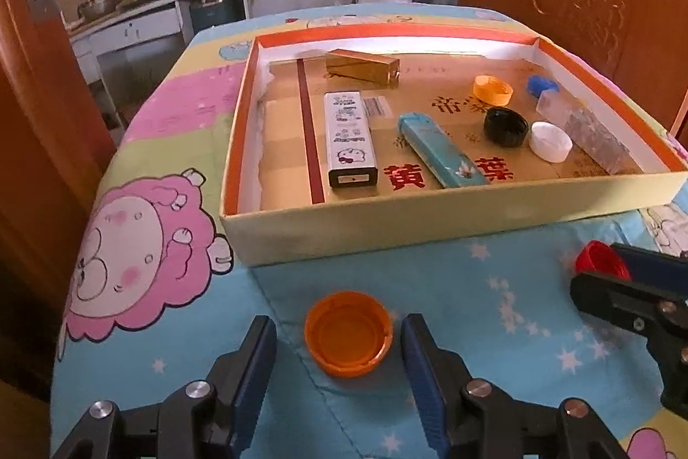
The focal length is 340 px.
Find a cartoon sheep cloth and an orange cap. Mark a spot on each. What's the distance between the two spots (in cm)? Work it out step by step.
Cartoon sheep cloth: pixel (152, 250), depth ≈ 15.0 cm
Orange cap: pixel (348, 330), depth ≈ 11.8 cm
Offset in the image plane ≈ 10.0 cm
Depth offset = 15.0 - 11.8 = 3.2 cm
Straight-line distance = sqrt(offset in the image plane^2 + depth offset^2) = sqrt(10.0^2 + 3.2^2) = 10.5 cm
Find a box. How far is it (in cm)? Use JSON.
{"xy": [281, 210], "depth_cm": 12.0}
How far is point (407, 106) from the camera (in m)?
0.22
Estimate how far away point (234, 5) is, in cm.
130.8
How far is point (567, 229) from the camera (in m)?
0.15
